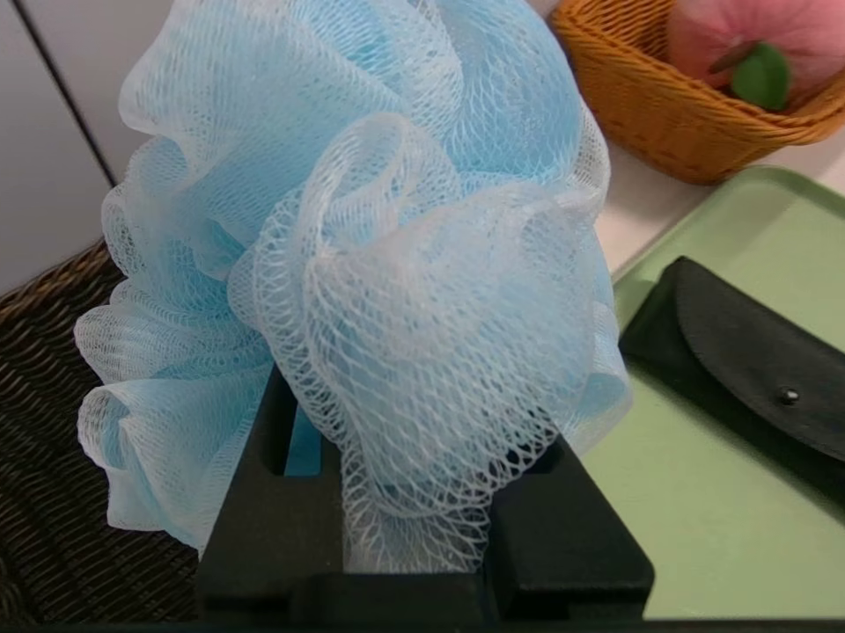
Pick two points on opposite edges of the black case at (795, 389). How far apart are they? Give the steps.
Actual size ≈ 6.6 cm
Edge pixels: (756, 446), (827, 345)
Size in the image = sqrt((827 - 756)^2 + (446 - 345)^2) = 123 px
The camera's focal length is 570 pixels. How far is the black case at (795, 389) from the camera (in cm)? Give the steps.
Depth = focal length * actual size / size in the image = 570 * 6.6 / 123 = 30.6 cm
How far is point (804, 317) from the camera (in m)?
0.362
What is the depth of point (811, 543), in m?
0.291
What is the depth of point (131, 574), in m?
0.300
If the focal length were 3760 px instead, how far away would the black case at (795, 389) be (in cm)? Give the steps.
Depth = focal length * actual size / size in the image = 3760 * 6.6 / 123 = 201.8 cm
